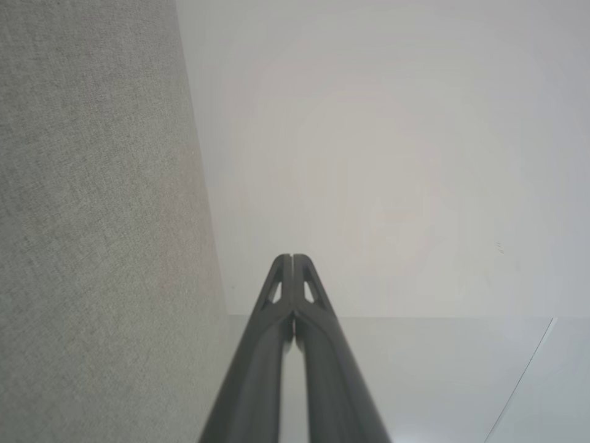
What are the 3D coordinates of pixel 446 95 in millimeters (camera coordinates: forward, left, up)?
(503, -259, 217)

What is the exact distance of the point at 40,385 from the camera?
150 millimetres

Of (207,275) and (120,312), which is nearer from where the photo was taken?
(120,312)

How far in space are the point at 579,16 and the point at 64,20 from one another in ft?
2.096

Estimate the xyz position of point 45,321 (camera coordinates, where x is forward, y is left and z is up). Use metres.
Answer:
(0.152, 0.128, -0.051)

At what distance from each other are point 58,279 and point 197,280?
20.6cm

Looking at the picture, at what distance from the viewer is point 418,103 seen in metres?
0.516

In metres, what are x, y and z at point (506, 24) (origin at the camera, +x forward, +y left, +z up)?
(0.430, -0.320, 0.297)

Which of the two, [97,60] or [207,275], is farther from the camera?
[207,275]

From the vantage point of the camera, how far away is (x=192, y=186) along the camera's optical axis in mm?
351

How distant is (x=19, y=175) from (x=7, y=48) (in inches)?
2.28

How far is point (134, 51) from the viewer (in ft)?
0.754

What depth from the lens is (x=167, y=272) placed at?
0.278 metres

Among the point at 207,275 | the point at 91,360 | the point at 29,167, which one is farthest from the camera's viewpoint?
the point at 207,275

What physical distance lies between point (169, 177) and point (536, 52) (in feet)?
1.861

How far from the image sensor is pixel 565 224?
23.28 inches

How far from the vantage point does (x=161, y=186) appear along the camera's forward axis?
27.1 cm

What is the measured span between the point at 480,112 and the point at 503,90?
0.046m

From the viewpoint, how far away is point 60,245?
0.526 ft

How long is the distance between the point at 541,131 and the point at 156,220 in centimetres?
62.9

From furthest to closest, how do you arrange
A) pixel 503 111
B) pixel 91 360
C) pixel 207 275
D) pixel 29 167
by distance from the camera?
pixel 503 111
pixel 207 275
pixel 91 360
pixel 29 167

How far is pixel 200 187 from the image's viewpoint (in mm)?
386

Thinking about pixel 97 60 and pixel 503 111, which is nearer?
pixel 97 60
